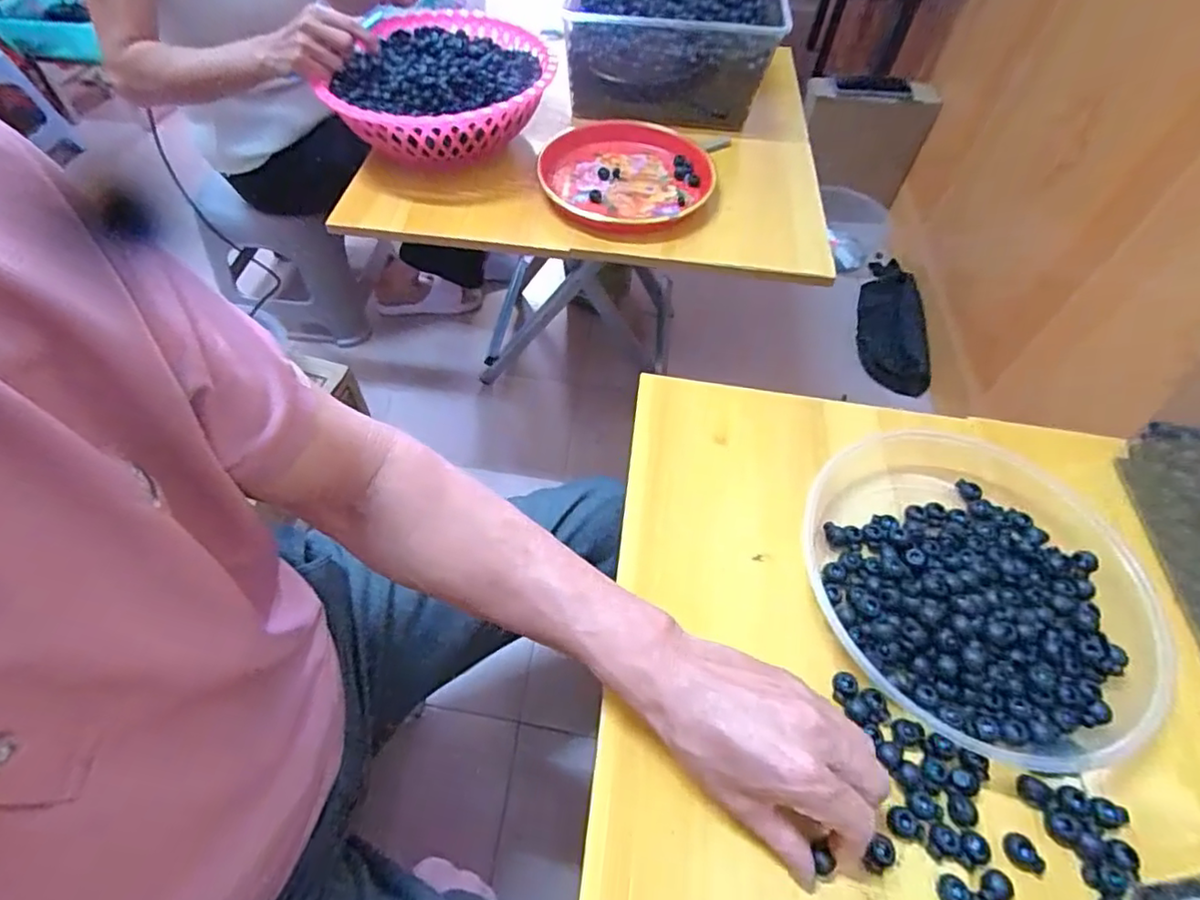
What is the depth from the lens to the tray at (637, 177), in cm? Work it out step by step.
Edge pixels: (537, 177), (716, 177)
Actual span across the line of sight ≈ 22.6 cm
Span in the image = 716 - 537 = 179 px
Focal length ≈ 600 px
Depth = focal length × actual span / span in the image = 600 × 22.6 / 179 = 75.8 cm
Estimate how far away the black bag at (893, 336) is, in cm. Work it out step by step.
Edge pixels: (883, 259), (899, 395)
Actual span across the line of sight ≈ 29.7 cm
Span in the image = √((899 - 883)² + (395 - 259)²) = 137 px
Depth = focal length × actual span / span in the image = 600 × 29.7 / 137 = 130.1 cm
